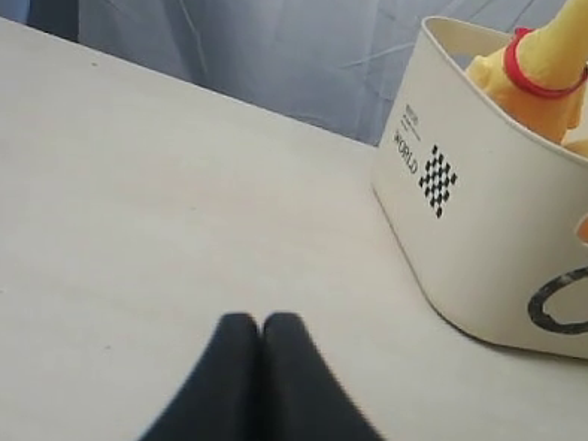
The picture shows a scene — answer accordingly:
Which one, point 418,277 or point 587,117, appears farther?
point 587,117

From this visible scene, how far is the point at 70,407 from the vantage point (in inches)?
13.39

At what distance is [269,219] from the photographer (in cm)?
53.2

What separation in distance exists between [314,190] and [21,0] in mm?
683

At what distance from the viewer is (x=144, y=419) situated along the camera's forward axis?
348 millimetres

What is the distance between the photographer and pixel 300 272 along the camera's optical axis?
489 mm

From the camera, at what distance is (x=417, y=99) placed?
550 mm

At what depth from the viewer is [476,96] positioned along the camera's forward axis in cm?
46.3

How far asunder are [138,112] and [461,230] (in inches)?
11.10

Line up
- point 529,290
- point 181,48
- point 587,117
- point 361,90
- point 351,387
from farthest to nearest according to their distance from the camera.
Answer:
point 181,48
point 361,90
point 587,117
point 529,290
point 351,387

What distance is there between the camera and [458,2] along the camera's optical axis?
0.77m

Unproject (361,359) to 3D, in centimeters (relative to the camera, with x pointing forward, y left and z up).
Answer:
(43.8, -3.9, -8.0)

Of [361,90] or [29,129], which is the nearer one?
[29,129]

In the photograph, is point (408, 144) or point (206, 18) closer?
point (408, 144)

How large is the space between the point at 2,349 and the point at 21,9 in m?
0.83

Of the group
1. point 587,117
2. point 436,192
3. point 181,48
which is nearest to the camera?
point 436,192

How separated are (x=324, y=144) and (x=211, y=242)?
0.22 m

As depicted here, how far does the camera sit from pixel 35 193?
1.516 ft

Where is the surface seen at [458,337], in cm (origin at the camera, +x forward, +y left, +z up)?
(49.1, -10.6, -7.5)

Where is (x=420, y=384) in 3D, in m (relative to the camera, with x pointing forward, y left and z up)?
(0.438, -0.072, -0.094)

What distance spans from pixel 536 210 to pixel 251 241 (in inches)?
7.13

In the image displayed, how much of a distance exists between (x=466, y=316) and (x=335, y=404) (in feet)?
1.35

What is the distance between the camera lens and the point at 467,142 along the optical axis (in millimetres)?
471
